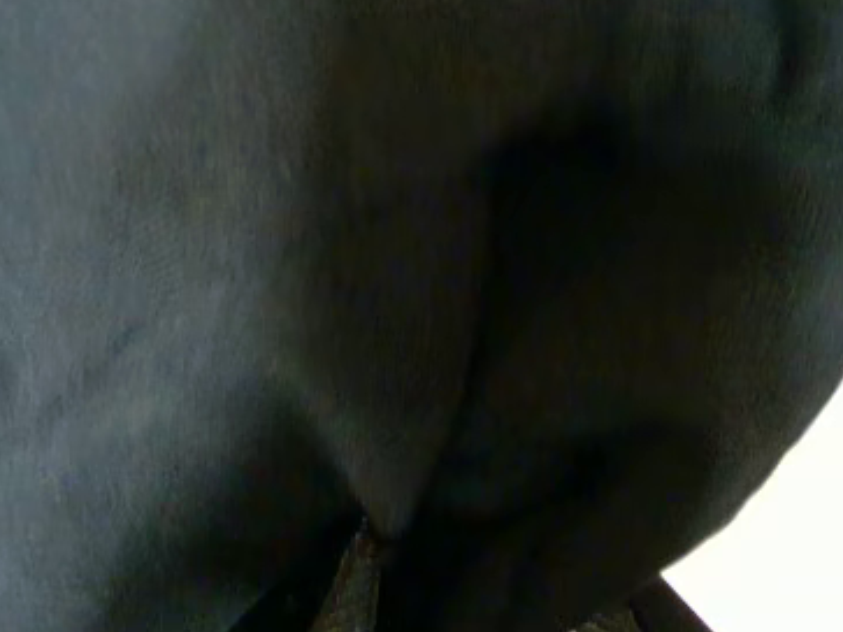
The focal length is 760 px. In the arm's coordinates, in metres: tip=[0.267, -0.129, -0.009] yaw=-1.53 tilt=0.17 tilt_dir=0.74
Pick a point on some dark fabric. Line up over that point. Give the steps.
Dark fabric: at (328, 196)
Spot straight below the gripper: (478, 558)
Gap right in the picture ≈ -0.017 m
Gap up in the picture ≈ 0.046 m
Picture right, in the arm's axes = (cos(yaw), sin(yaw)) = (cos(-1.53), sin(-1.53)) = (0.041, -0.999)
Picture up, in the arm's axes = (-sin(yaw), cos(yaw)) = (0.999, 0.041)
Move = gap right × picture right + gap up × picture up = -0.017 × (0.041, -0.999) + 0.046 × (0.999, 0.041) = (0.045, 0.019) m
Target = tip + move = (0.267, -0.129) + (0.045, 0.019) = (0.312, -0.110) m
Length of the move = √(0.045² + 0.019²) = 0.049 m
Already lined up (within 0.02 m)? 0.049 ≥ 0.02, so no
